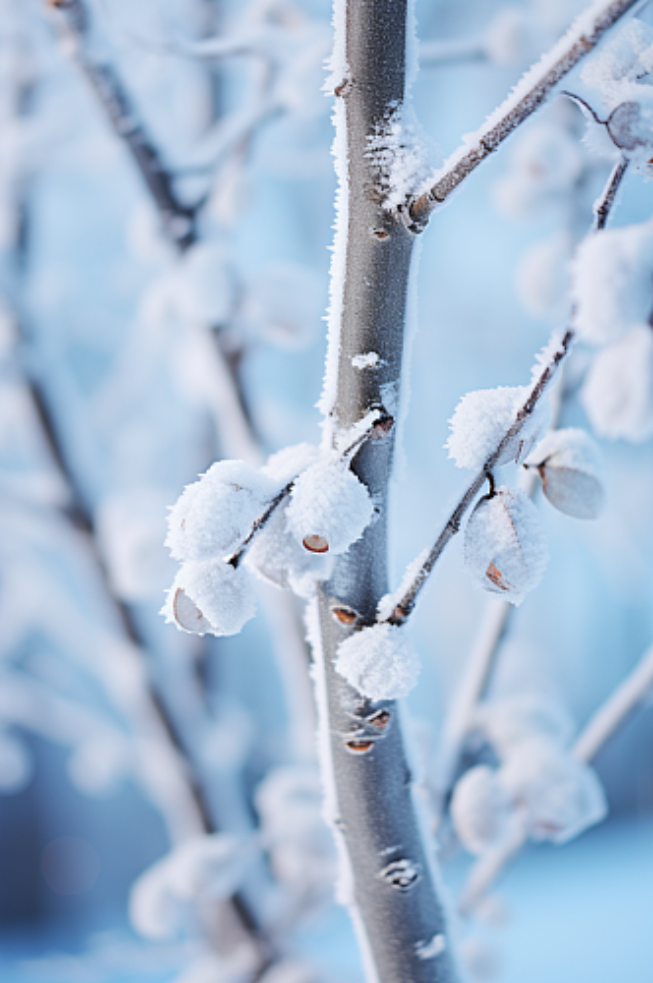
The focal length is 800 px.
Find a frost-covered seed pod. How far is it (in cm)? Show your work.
Position in the image: (506, 545)
Opposite edges: (500, 488), (512, 602)
Span in pixels = √((512 - 500)² + (602 - 488)²) = 115 px
Physical span ≈ 1.8 cm
Distance from the camera = focal length × physical span / span in pixels = 800 × 1.8 / 115 = 12.5 cm
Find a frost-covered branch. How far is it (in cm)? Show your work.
Position in the image: (508, 439)
Opposite edges: (398, 624), (626, 164)
Span in pixels = √((626 - 398)² + (624 - 164)²) = 513 px
Physical span ≈ 8.8 cm
Distance from the camera = focal length × physical span / span in pixels = 800 × 8.8 / 513 = 13.7 cm
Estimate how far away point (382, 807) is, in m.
0.159
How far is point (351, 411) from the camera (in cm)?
14.1
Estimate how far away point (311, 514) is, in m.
0.125
